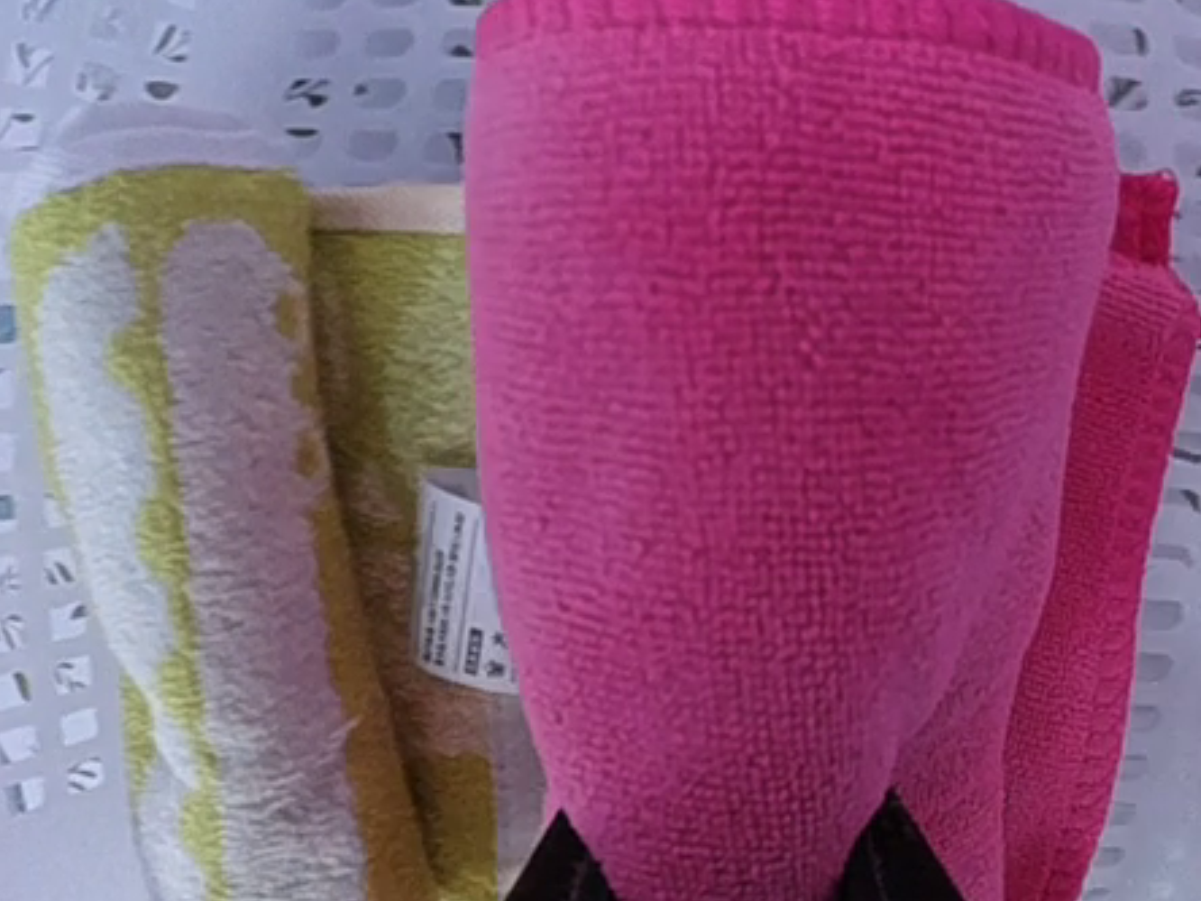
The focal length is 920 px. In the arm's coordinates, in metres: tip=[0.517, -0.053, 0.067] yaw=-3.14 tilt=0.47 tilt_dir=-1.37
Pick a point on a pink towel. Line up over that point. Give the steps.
Pink towel: at (796, 204)
Spot straight below the gripper: (731, 803)
Gap right in the picture ~ 0.008 m
Gap up in the picture ~ 0.061 m
Picture right, in the arm's axes = (cos(yaw), sin(yaw)) = (cos(-3.14), sin(-3.14)) = (-1.000, -0.002)
Picture up, in the arm's axes = (-sin(yaw), cos(yaw)) = (0.002, -1.000)
Move = gap right * picture right + gap up * picture up = 0.008 * (-1.000, -0.002) + 0.061 * (0.002, -1.000) = (-0.008, -0.061) m
Goal = tip + move = (0.517, -0.053) + (-0.008, -0.061) = (0.509, -0.114) m
Length of the move = sqrt((-0.008)**2 + (-0.061)**2) = 0.062 m
Lined up before moving (within 0.02 m)? 0.062 >= 0.02, so no
